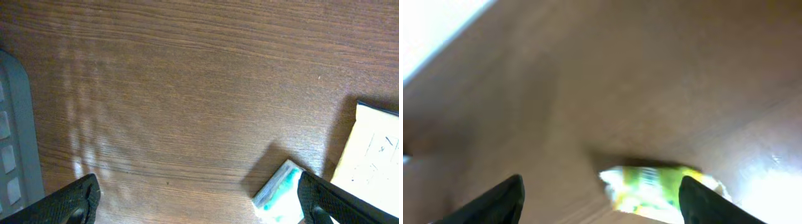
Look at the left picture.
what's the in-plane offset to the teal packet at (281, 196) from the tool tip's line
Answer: Shift 9.7 centimeters right and 12.5 centimeters down.
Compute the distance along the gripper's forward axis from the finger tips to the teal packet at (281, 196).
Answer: The teal packet at (281, 196) is 10.2 centimeters ahead.
